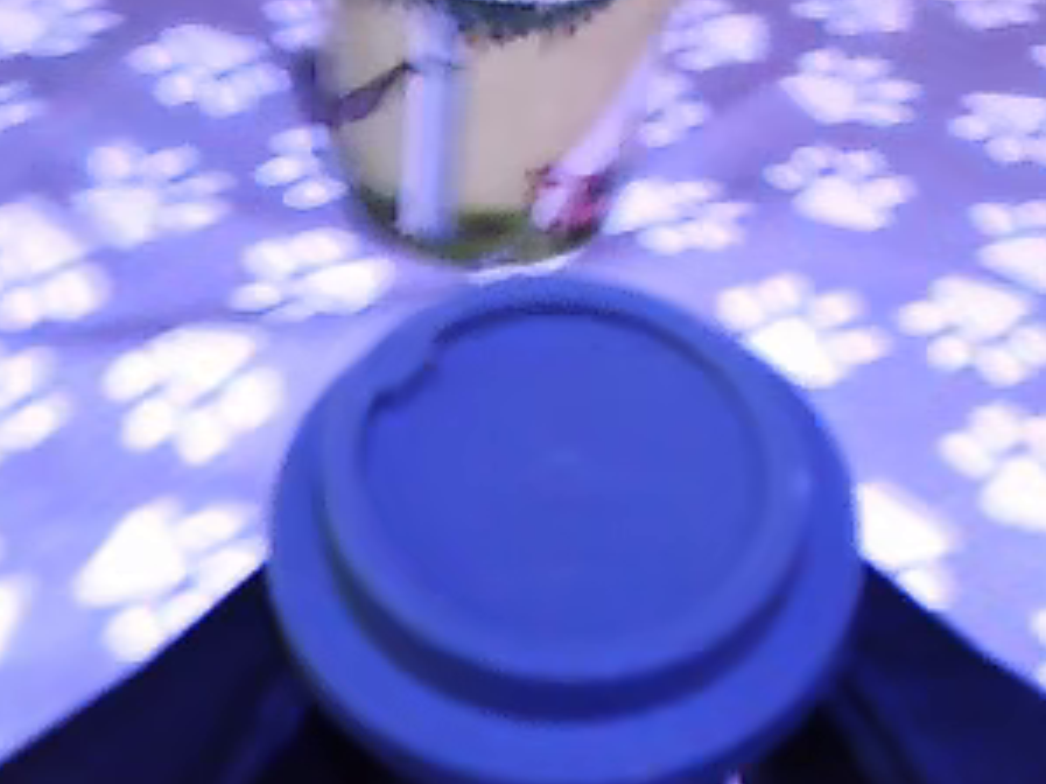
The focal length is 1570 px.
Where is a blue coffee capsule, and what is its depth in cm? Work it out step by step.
Pixel: (564, 533)
Edges: (400, 777), (720, 335)
Apparent span = √((720 − 400)² + (777 − 335)²) = 546 px
Actual span ≈ 3.3 cm
Distance = focal length × actual span / apparent span = 1570 × 3.3 / 546 = 9.5 cm
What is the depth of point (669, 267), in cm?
35.9
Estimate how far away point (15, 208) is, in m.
0.35
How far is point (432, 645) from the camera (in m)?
0.09
